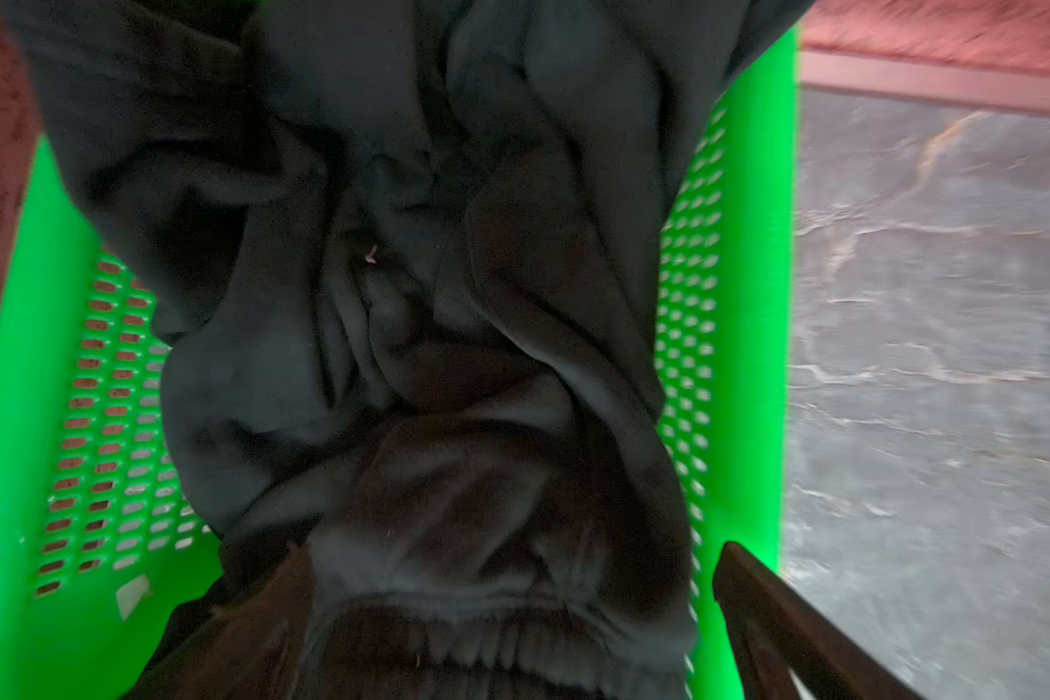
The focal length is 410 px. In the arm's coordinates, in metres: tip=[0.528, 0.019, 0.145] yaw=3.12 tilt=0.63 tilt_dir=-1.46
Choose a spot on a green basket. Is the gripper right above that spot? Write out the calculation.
Green basket: pixel (84, 548)
Spot straight below the gripper: (522, 524)
Offset right in the image: about -0.182 m
Offset up in the image: about -0.019 m
Image right, in the arm's axes = (cos(yaw), sin(yaw)) = (cos(3.12), sin(3.12)) = (-1.000, 0.022)
Image up, in the arm's axes = (-sin(yaw), cos(yaw)) = (-0.022, -1.000)
Move = offset right * image right + offset up * image up = -0.182 * (-1.000, 0.022) + (-0.019) * (-0.022, -1.000) = (0.182, 0.015) m
Target = tip + move = (0.528, 0.019) + (0.182, 0.015) = (0.710, 0.034) m
Length of the move = sqrt(0.182^2 + 0.015^2) = 0.183 m
Lined up (within 0.02 m)? 0.183 >= 0.02, so no
